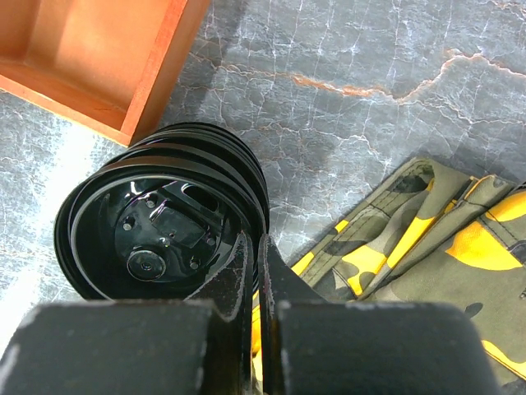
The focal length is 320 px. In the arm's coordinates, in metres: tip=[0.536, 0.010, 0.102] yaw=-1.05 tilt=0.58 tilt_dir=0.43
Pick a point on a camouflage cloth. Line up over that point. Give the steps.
Camouflage cloth: pixel (437, 234)
Spot straight below the gripper: (251, 192)
Error right in the picture ≈ 0.124 m
Error up in the picture ≈ -0.023 m
Picture right, in the arm's axes = (cos(yaw), sin(yaw)) = (cos(-1.05), sin(-1.05)) = (0.498, -0.867)
Picture up, in the arm's axes = (-sin(yaw), cos(yaw)) = (0.867, 0.498)
Move = error right * picture right + error up * picture up = 0.124 * (0.498, -0.867) + (-0.023) * (0.867, 0.498) = (0.042, -0.119) m
New position = tip + move = (0.536, 0.010) + (0.042, -0.119) = (0.578, -0.109) m
Length of the move = sqrt(0.042^2 + (-0.119)^2) = 0.126 m
Already lined up (within 0.02 m)? 0.126 >= 0.02, so no
